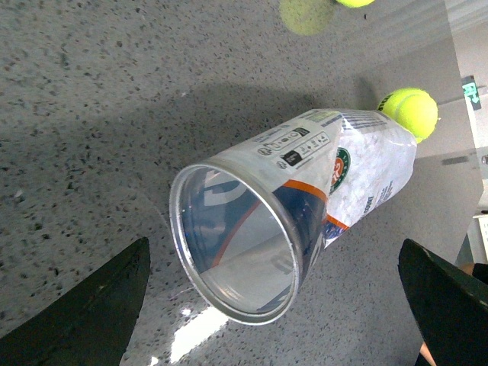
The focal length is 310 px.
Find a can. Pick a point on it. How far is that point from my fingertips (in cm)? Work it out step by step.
Where the fingertips would meet: at (270, 251), depth ≈ 10.2 cm
Can: at (255, 188), depth ≈ 11.1 cm
Forward = object depth − fingertip depth = 11.1 − 10.2 = 0.9 cm
Right of the fingertips ≈ -0.5 cm
Down from the fingertips ≈ -2.1 cm
Straight-line distance = √(forward² + right² + down²) = √(0.9² + (-0.5)² + (-2.1)²) = 2.3 cm
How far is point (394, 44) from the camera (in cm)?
49.3
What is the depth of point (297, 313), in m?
0.225
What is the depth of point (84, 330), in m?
0.066
